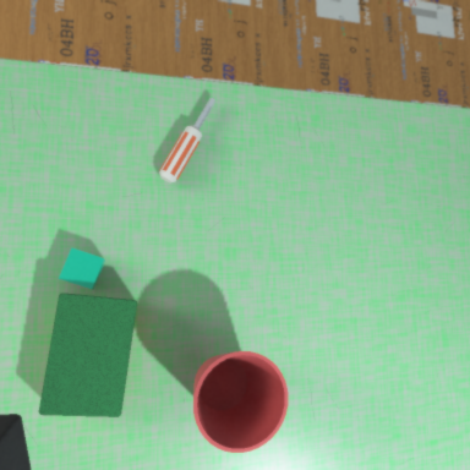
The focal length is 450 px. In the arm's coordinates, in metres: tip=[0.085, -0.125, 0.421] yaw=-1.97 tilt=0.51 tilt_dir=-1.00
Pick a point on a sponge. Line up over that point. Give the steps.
Sponge: pixel (88, 356)
Where the gripper would land: (166, 335)
Offset right in the picture ≈ -0.062 m
Offset up in the picture ≈ -0.012 m
Picture right, in the arm's axes = (cos(yaw), sin(yaw)) = (cos(-1.97), sin(-1.97)) = (-0.389, -0.921)
Picture up, in the arm's axes = (-sin(yaw), cos(yaw)) = (0.921, -0.389)
Move = offset right · picture right + offset up · picture up = -0.062 · (-0.389, -0.921) + (-0.012) · (0.921, -0.389) = (0.013, 0.062) m
Target = tip + move = (0.085, -0.125) + (0.013, 0.062) = (0.098, -0.063) m
Distance to move = √(0.013² + 0.062²) = 0.063 m
Lined up already (within 0.02 m)? 0.063 ≥ 0.02, so no
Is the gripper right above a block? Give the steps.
Block: pixel (82, 268)
Where the gripper would land: (166, 335)
Offset right in the picture ≈ -0.070 m
Offset up in the picture ≈ 0.058 m
Picture right, in the arm's axes = (cos(yaw), sin(yaw)) = (cos(-1.97), sin(-1.97)) = (-0.389, -0.921)
Picture up, in the arm's axes = (-sin(yaw), cos(yaw)) = (0.921, -0.389)
Move = offset right · picture right + offset up · picture up = -0.070 · (-0.389, -0.921) + 0.058 · (0.921, -0.389) = (0.081, 0.042) m
Target = tip + move = (0.085, -0.125) + (0.081, 0.042) = (0.166, -0.083) m
Distance to move = √(0.081² + 0.042²) = 0.091 m
Lined up (within 0.02 m)? 0.091 ≥ 0.02, so no
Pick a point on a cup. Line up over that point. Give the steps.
Cup: pixel (239, 400)
Where the gripper would land: (166, 335)
Offset right in the picture ≈ 0.067 m
Offset up in the picture ≈ -0.062 m
Picture right, in the arm's axes = (cos(yaw), sin(yaw)) = (cos(-1.97), sin(-1.97)) = (-0.389, -0.921)
Picture up, in the arm's axes = (-sin(yaw), cos(yaw)) = (0.921, -0.389)
Move = offset right · picture right + offset up · picture up = 0.067 · (-0.389, -0.921) + (-0.062) · (0.921, -0.389) = (-0.083, -0.038) m
Target = tip + move = (0.085, -0.125) + (-0.083, -0.038) = (0.002, -0.163) m
Distance to move = √((-0.083)² + (-0.038)²) = 0.091 m
Lined up already (within 0.02 m)? 0.091 ≥ 0.02, so no
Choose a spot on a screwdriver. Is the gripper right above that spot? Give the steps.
Screwdriver: pixel (184, 147)
Where the gripper would land: (166, 335)
Offset right in the picture ≈ 0.012 m
Offset up in the picture ≈ 0.172 m
Picture right, in the arm's axes = (cos(yaw), sin(yaw)) = (cos(-1.97), sin(-1.97)) = (-0.389, -0.921)
Picture up, in the arm's axes = (-sin(yaw), cos(yaw)) = (0.921, -0.389)
Move = offset right · picture right + offset up · picture up = 0.012 · (-0.389, -0.921) + 0.172 · (0.921, -0.389) = (0.154, -0.078) m
Target = tip + move = (0.085, -0.125) + (0.154, -0.078) = (0.239, -0.203) m
Distance to move = √(0.154² + (-0.078)²) = 0.173 m
Lined up (within 0.02 m)? 0.173 ≥ 0.02, so no
